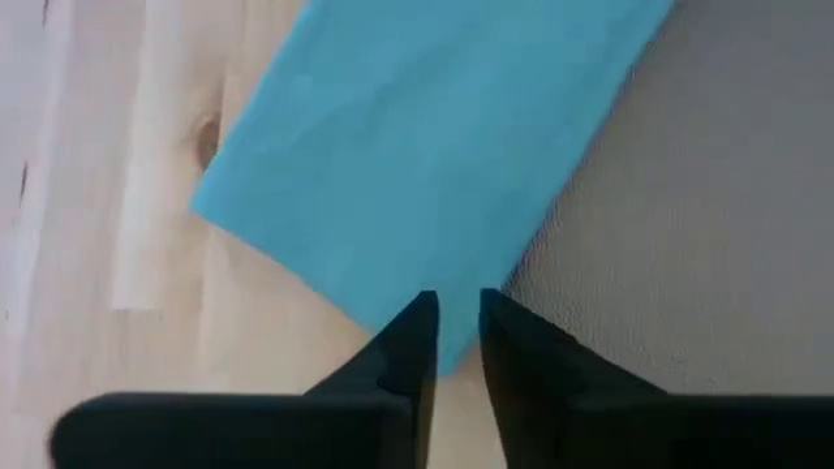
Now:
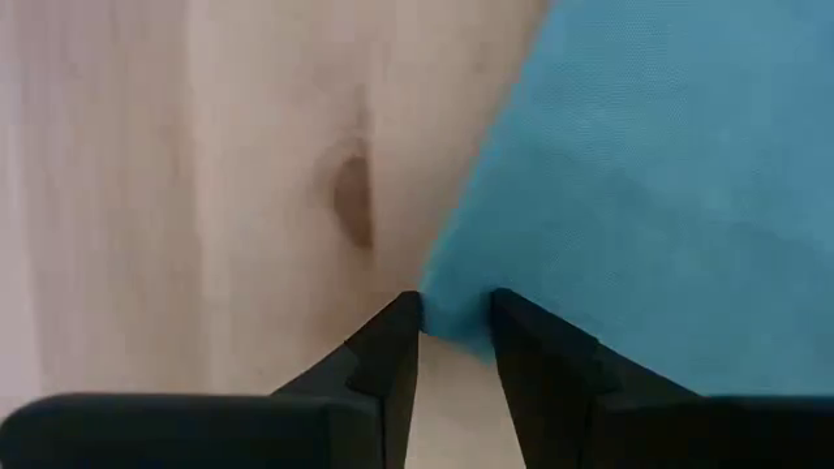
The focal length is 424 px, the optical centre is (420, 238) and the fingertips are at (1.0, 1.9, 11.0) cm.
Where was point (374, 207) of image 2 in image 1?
[218, 153]
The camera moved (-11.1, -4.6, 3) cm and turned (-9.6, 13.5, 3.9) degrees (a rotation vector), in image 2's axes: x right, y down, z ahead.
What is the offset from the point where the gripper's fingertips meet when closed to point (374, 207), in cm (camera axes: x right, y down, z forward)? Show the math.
Same point in image 1: (218, 153)
Lens distortion: small
Corrected for the turn = (218, 153) rotated by (9.6, -13.5, -3.9) degrees = (51, 75)
Shift in x = 51 − 374 = -323 px
Pixels from centre = 51 − 420 = -369 px
Depth = (focal length × move right − pixels from centre × move ahead) / shift = (424 × (-11.1) − (-369) × 3) / (-323) = (-4706.4 − (-1107)) / (-323) = -3599.4 / (-323) = 11.1 cm
Right of the camera = (x − centre x) × depth / focal length = (374 − 420) × 11.1 / 424 = -1.2 cm
Down from the camera = (y − centre y) × depth / focal length = (207 − 238) × 11.1 / 424 = -0.8 cm
Offset = (right, down, depth) − fingertips = (-1.2, -0.8, 11.1) − (1.0, 1.9, 11.0) = (-2.2, -2.7, 0.1) cm
Would closing now pinch that exact spot? no
